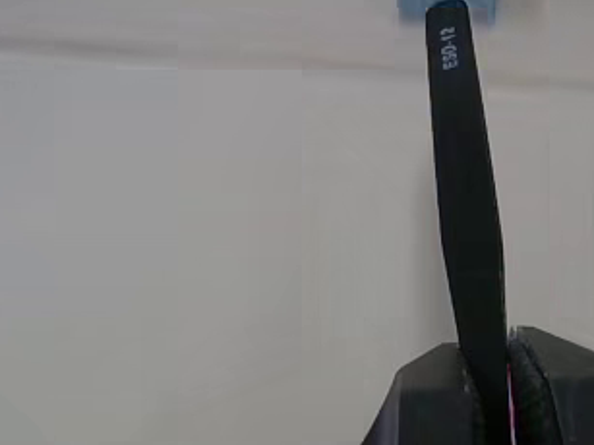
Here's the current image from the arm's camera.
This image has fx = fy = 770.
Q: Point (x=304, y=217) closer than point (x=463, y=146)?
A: No
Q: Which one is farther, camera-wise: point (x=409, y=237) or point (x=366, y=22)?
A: point (x=366, y=22)
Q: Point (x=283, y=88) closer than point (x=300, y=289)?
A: No
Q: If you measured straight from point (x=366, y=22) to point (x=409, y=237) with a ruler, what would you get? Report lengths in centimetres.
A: 10.5
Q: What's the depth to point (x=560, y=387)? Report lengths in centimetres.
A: 7.1
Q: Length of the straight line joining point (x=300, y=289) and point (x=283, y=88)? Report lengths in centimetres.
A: 8.3
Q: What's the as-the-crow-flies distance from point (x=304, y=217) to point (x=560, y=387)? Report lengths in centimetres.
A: 10.6
